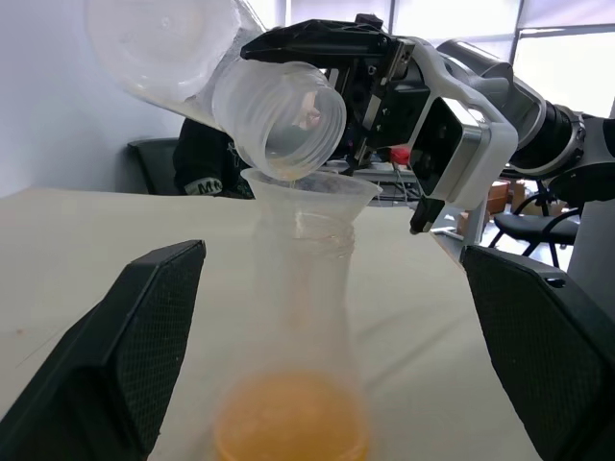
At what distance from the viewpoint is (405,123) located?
182mm

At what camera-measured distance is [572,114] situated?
0.967 feet

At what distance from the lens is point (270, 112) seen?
0.165 m

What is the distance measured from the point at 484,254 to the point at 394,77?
11.6cm

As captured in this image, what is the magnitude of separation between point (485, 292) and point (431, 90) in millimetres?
119

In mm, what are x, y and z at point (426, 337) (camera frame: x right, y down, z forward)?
(106, 93, 332)

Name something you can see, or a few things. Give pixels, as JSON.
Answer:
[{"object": "small see-through cone-shaped funnel", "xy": [309, 190]}]

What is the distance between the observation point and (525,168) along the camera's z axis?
1.006 feet

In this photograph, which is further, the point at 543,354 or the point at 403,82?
the point at 403,82

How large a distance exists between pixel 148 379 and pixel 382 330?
0.291m

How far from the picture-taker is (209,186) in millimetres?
965

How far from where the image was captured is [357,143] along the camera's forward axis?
190 mm

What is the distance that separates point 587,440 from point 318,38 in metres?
0.161

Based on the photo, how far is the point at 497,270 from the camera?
0.085 metres

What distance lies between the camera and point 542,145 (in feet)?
0.943

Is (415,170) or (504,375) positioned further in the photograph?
(415,170)

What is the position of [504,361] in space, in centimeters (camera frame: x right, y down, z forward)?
(4.3, 2.8, 8.1)

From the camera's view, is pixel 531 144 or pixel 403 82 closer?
pixel 403 82
